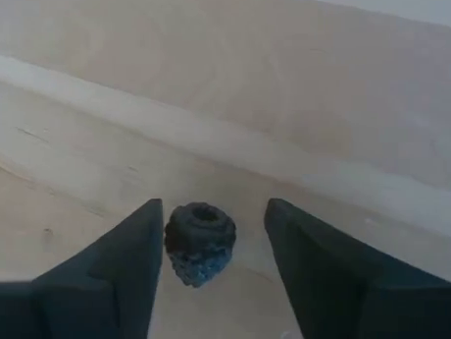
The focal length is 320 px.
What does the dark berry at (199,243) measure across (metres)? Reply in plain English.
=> The span of the dark berry at (199,243) from edge to edge is 0.019 metres.
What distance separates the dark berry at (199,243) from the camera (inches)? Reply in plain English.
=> The range from the camera to the dark berry at (199,243) is 3.4 inches.
